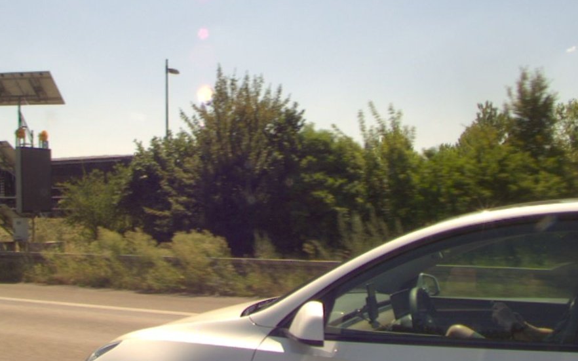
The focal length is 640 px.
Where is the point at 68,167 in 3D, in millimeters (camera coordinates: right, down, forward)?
(-11461, -693, 32282)

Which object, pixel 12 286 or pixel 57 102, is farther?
pixel 57 102

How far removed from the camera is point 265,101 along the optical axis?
73.2ft

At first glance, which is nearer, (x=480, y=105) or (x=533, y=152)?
(x=533, y=152)

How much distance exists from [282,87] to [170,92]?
22.2 feet

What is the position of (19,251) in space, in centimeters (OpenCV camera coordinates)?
(-924, 232, 2091)

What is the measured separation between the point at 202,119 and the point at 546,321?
56.9ft

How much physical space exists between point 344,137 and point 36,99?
34.1 feet

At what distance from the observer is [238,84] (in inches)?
855

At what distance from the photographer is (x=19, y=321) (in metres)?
9.63

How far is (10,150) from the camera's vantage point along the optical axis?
20601mm

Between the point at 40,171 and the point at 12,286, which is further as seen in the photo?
the point at 40,171

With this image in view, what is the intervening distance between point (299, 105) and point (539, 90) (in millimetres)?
6672

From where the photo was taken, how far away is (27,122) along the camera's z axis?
67.9ft

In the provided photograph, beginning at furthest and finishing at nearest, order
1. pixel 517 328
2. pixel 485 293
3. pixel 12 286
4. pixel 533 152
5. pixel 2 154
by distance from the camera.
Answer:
pixel 2 154
pixel 533 152
pixel 12 286
pixel 517 328
pixel 485 293

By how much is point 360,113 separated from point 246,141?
3.68m

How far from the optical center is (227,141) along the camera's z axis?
18633 mm

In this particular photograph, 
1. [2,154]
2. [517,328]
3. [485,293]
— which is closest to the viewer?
[485,293]

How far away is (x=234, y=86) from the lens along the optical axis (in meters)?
21.7

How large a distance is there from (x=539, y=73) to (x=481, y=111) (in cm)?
2938

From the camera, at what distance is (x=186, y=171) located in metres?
21.6

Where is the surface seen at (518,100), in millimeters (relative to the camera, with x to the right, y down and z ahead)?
(6167, -2067, 18878)

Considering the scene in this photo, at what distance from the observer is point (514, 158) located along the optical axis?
58.2 feet
